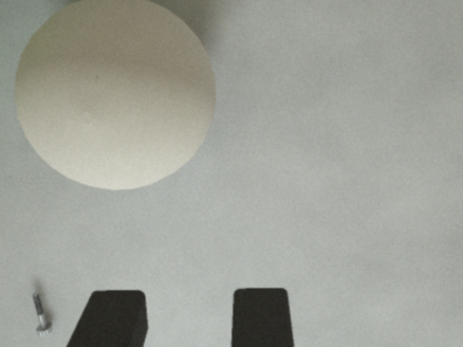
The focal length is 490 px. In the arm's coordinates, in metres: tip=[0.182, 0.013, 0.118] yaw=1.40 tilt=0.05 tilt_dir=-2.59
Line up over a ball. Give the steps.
Ball: at (115, 92)
Going straight down, the gripper lands at: (232, 132)
Offset right in the picture: about -0.028 m
Offset up in the picture: about 0.031 m
Picture right, in the arm's axes = (cos(yaw), sin(yaw)) = (cos(1.40), sin(1.40)) = (0.170, 0.985)
Picture up, in the arm's axes = (-sin(yaw), cos(yaw)) = (-0.985, 0.170)
Move = offset right * picture right + offset up * picture up = -0.028 * (0.170, 0.985) + 0.031 * (-0.985, 0.170) = (-0.035, -0.022) m
Target = tip + move = (0.182, 0.013) + (-0.035, -0.022) = (0.147, -0.009) m
Distance to move = sqrt((-0.035)^2 + (-0.022)^2) = 0.041 m
Lined up before the move (within 0.02 m)? 0.041 >= 0.02, so no
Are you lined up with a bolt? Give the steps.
Bolt: at (43, 325)
Going straight down, the gripper lands at: (232, 132)
Offset right in the picture: about -0.090 m
Offset up in the picture: about -0.094 m
Picture right, in the arm's axes = (cos(yaw), sin(yaw)) = (cos(1.40), sin(1.40)) = (0.170, 0.985)
Picture up, in the arm's axes = (-sin(yaw), cos(yaw)) = (-0.985, 0.170)
Move = offset right * picture right + offset up * picture up = -0.090 * (0.170, 0.985) + (-0.094) * (-0.985, 0.170) = (0.077, -0.105) m
Target = tip + move = (0.182, 0.013) + (0.077, -0.105) = (0.259, -0.092) m
Distance to move = sqrt(0.077^2 + (-0.105)^2) = 0.130 m
Lined up (within 0.02 m)? 0.130 >= 0.02, so no
